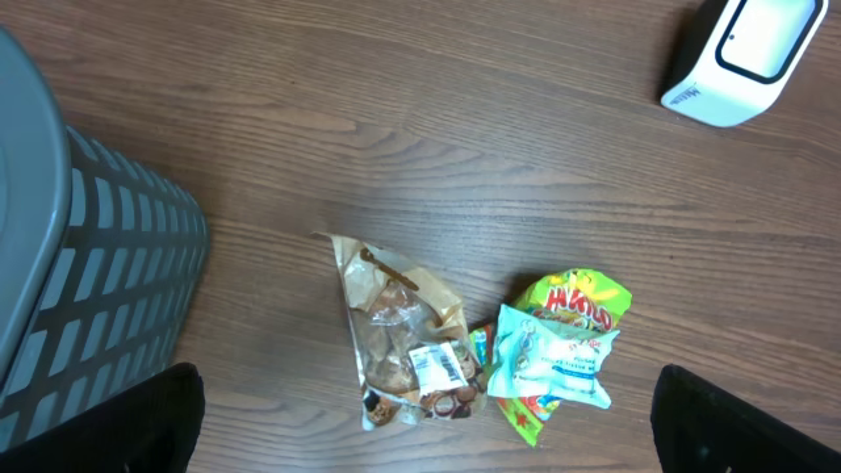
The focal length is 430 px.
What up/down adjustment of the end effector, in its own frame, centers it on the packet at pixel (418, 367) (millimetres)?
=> 206 millimetres down
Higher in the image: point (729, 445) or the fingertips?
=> the fingertips
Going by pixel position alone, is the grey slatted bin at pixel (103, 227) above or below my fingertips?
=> above
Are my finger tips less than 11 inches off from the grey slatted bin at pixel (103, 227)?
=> yep
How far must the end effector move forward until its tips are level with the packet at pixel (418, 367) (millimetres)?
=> roughly 228 millimetres
